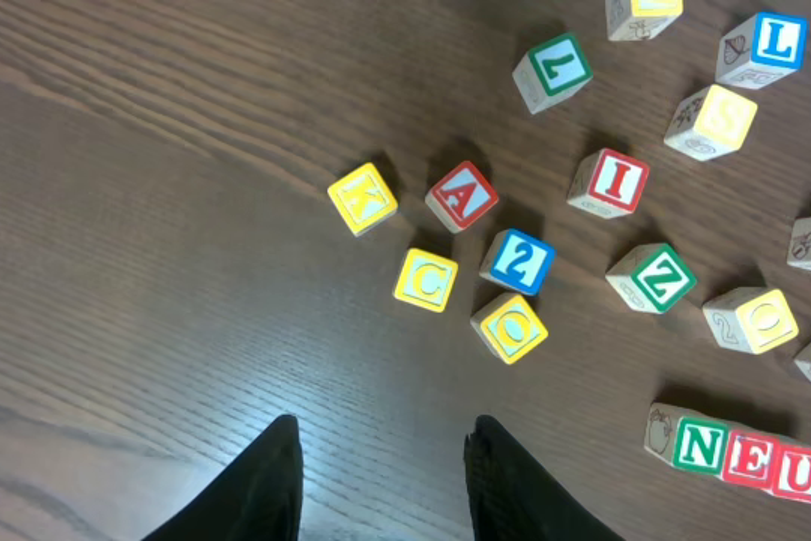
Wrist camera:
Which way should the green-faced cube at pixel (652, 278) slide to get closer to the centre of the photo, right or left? left
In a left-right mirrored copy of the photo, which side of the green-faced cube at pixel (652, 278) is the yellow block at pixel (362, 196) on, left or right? right
